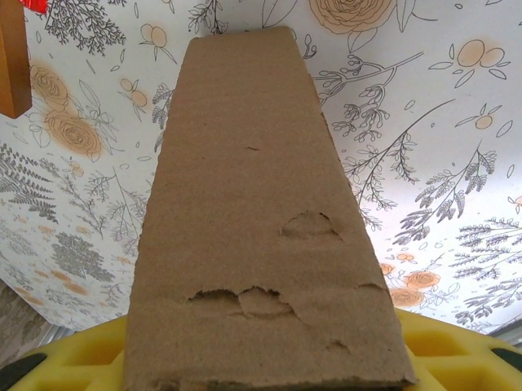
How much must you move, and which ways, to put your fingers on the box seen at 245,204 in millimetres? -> 6 millimetres left / 38 millimetres up / 1 millimetre back
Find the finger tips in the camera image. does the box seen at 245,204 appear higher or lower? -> higher
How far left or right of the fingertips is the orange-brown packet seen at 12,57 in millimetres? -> 152 millimetres left
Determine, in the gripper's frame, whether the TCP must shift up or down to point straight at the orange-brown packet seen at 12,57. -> up
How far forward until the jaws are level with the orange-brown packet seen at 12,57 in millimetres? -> 140 millimetres
